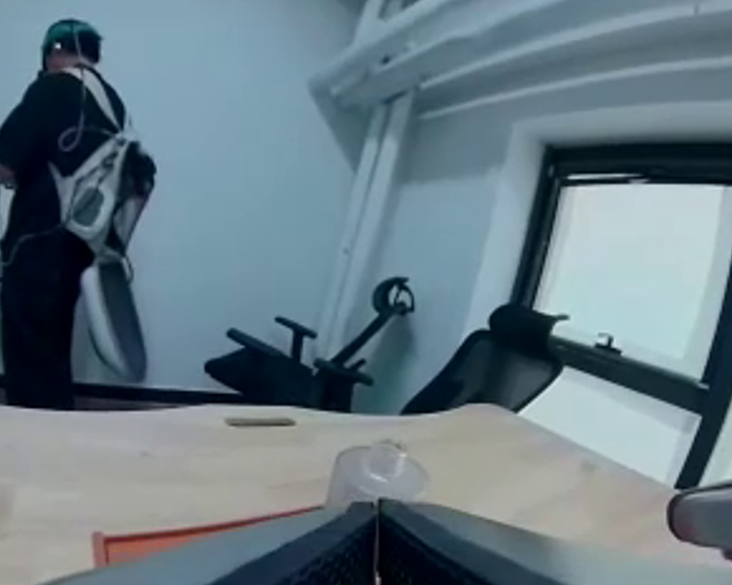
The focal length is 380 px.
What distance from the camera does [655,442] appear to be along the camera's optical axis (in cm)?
107.6

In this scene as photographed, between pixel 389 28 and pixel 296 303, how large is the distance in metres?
1.458

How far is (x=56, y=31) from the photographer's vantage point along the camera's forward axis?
0.917m

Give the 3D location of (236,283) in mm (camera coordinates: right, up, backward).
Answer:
(-688, 51, -1964)

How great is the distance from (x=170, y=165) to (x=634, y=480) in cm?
208.6

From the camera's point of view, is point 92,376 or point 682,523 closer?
point 682,523

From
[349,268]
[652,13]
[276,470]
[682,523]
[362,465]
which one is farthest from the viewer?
[349,268]

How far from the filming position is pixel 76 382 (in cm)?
153.0

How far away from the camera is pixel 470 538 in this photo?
0.255 ft

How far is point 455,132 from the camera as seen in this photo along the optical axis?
174.9 cm

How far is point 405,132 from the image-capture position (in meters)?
2.019

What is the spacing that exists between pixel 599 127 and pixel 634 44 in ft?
1.094

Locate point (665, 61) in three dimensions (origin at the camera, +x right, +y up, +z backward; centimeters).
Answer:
(98.2, 77.8, -98.0)

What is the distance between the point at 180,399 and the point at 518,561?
83.16 inches

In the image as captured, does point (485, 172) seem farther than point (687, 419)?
Yes

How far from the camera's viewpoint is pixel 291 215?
2.081m

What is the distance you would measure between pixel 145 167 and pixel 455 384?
1254 millimetres

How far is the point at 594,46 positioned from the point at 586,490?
1422 mm

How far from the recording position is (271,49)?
1860 millimetres

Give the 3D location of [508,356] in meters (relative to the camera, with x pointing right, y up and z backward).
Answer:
(0.481, -0.214, -1.231)

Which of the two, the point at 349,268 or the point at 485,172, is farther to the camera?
the point at 349,268

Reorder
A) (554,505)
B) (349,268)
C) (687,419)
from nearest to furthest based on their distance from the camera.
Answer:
(554,505)
(687,419)
(349,268)

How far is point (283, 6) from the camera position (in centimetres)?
184.7
